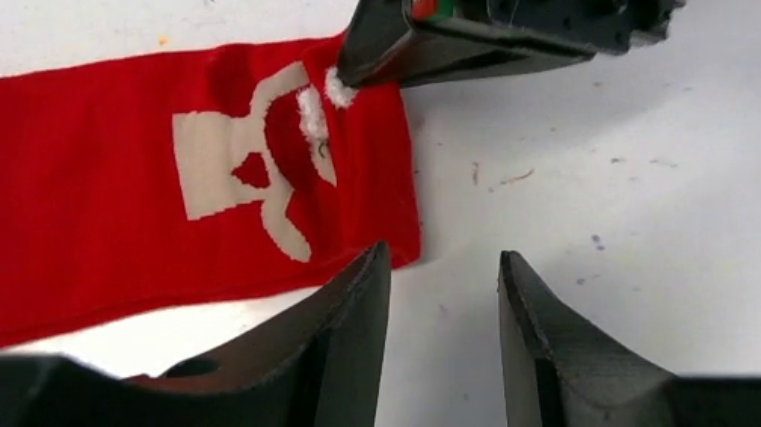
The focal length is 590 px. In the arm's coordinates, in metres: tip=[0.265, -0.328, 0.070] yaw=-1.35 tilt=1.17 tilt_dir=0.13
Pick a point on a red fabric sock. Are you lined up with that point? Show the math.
Red fabric sock: pixel (162, 180)
Spot straight below the gripper: (413, 288)
Error right in the picture ~ -0.081 m
Error up in the picture ~ 0.028 m
Picture right, in the arm's axes = (cos(yaw), sin(yaw)) = (cos(-1.35), sin(-1.35)) = (0.219, -0.976)
Picture up, in the arm's axes = (-sin(yaw), cos(yaw)) = (0.976, 0.219)
Move = error right * picture right + error up * picture up = -0.081 * (0.219, -0.976) + 0.028 * (0.976, 0.219) = (0.010, 0.085) m
Goal = tip + move = (0.265, -0.328) + (0.010, 0.085) = (0.275, -0.243) m
Distance to move = sqrt(0.010**2 + 0.085**2) = 0.086 m
Lined up (within 0.02 m)? 0.086 >= 0.02, so no
